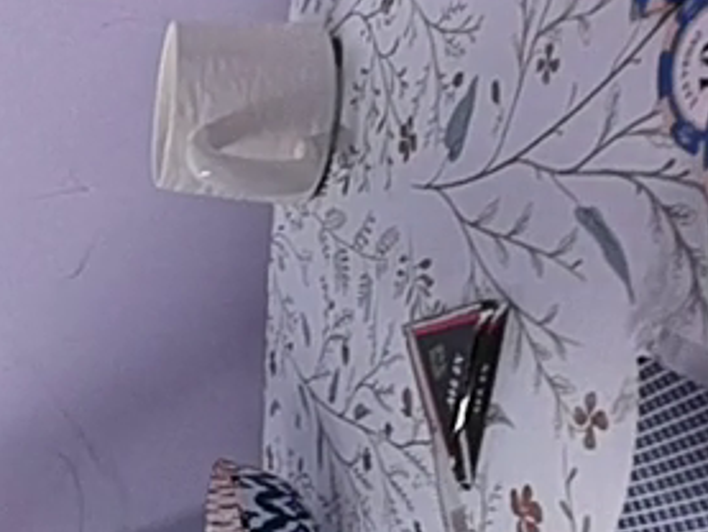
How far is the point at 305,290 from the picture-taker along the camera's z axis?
0.485 metres

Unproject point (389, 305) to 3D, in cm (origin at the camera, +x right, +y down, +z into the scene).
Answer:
(1.5, 1.6, 36.0)

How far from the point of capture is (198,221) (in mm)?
624

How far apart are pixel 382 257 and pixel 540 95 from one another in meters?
0.137

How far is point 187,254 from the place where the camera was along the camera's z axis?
0.625 metres

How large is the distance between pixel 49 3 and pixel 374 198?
0.337m

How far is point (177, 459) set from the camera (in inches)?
25.04

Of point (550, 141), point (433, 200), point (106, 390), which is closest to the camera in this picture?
point (550, 141)

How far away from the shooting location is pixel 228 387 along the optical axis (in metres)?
0.642

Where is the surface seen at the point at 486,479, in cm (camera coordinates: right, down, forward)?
(4.2, 6.9, 27.2)

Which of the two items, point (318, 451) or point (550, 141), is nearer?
point (550, 141)

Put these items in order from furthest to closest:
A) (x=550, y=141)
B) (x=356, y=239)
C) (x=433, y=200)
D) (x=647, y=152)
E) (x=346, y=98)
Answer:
1. (x=346, y=98)
2. (x=356, y=239)
3. (x=433, y=200)
4. (x=550, y=141)
5. (x=647, y=152)

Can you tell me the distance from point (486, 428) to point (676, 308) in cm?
10.2

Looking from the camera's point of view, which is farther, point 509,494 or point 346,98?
point 346,98

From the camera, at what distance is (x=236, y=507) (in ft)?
1.252

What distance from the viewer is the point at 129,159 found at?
605 mm

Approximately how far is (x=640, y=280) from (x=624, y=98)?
47mm

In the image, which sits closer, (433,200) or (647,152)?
(647,152)

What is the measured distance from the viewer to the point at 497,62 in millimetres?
276

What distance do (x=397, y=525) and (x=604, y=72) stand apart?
20.7 cm

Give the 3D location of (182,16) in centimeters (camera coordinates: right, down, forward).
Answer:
(-12.6, -17.9, 60.7)

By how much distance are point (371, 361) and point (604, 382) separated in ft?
0.580

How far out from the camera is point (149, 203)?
613 mm
